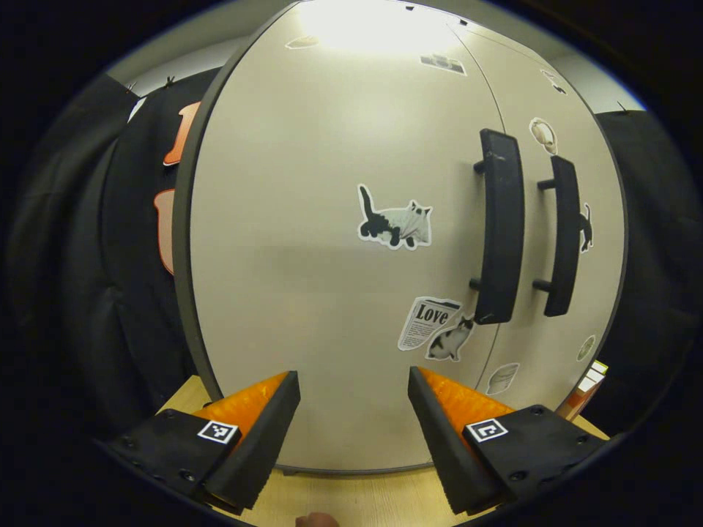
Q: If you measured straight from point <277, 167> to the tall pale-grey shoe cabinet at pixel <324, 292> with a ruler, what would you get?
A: Approx. 101 mm.
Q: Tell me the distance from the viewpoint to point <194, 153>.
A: Approx. 135 mm.
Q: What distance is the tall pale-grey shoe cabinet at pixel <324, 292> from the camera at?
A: Approx. 153 mm.
